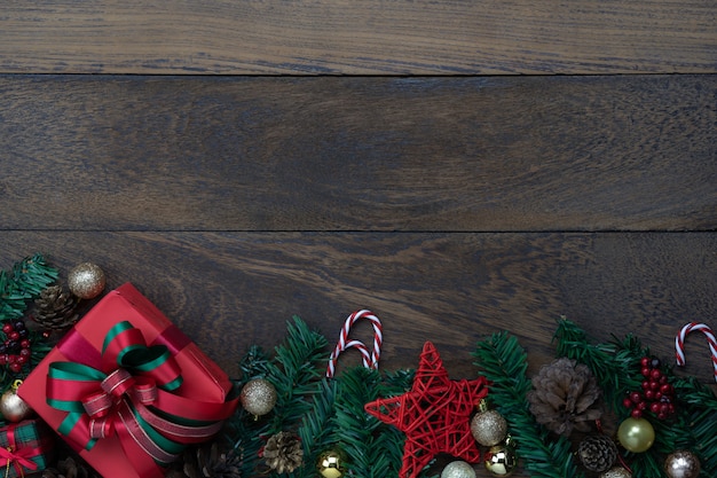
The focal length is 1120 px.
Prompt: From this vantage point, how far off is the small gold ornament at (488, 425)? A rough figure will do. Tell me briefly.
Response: Maybe 94 cm.

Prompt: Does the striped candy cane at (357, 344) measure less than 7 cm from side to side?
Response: yes

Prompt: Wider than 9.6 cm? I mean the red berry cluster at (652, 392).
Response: no

